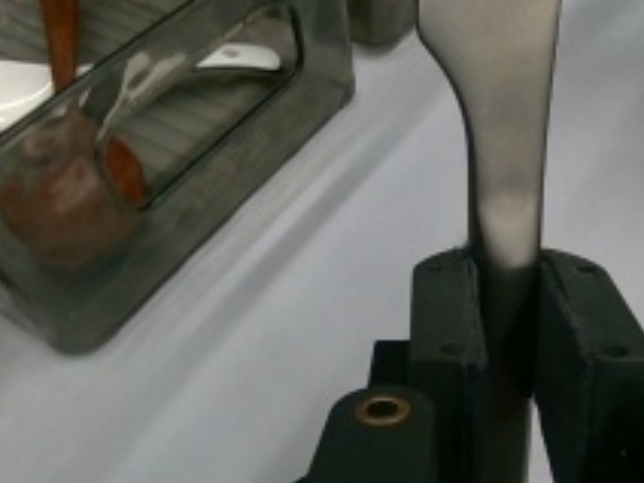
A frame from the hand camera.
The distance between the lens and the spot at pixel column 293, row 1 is nine inches.
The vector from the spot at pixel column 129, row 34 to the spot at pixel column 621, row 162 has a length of nine inches.
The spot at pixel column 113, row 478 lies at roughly seven inches from the camera.
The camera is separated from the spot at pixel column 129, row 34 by twelve inches.
